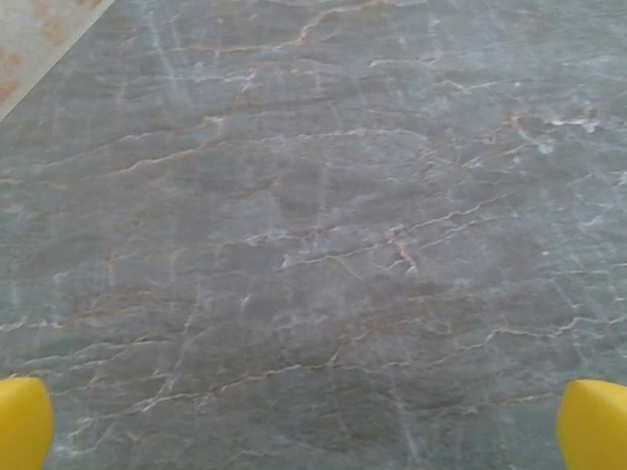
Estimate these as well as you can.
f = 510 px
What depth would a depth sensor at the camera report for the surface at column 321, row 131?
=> 0.245m
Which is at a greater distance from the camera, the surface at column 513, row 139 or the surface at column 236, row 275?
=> the surface at column 513, row 139
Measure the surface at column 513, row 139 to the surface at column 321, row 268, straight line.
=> 0.108m
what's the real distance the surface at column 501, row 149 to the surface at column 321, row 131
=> 0.083m
